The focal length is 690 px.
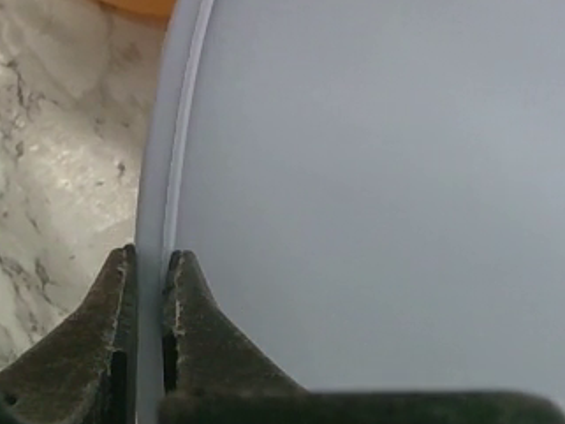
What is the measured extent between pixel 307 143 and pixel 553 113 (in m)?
0.05

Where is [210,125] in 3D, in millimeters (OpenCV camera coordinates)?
(-16, -20, 155)

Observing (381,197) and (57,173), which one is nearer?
(381,197)

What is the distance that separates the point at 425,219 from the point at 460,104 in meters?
0.03

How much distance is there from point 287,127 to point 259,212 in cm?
2.0

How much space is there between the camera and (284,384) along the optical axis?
0.263 feet

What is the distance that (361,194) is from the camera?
5.93 inches

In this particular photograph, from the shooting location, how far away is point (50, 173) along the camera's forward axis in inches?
13.90

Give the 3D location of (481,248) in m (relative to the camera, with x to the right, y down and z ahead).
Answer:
(0.041, 0.007, 0.149)

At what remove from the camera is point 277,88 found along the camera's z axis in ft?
0.52

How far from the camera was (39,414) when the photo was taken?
6.7 cm

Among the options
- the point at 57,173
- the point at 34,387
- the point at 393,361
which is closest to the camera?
the point at 34,387

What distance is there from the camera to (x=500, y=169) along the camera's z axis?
15.1cm

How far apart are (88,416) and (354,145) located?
0.329 feet

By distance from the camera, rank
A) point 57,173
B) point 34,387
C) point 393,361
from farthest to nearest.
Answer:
point 57,173
point 393,361
point 34,387

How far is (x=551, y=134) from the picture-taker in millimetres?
152

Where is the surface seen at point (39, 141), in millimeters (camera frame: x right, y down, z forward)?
(-130, -37, 355)

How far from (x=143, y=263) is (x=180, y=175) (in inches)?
0.93

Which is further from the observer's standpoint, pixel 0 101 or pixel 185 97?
pixel 0 101

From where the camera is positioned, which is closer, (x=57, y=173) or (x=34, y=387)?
(x=34, y=387)

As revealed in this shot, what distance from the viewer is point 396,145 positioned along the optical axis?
15.2 centimetres

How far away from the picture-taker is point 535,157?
15.2 centimetres

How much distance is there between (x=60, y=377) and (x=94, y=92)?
31.1 cm
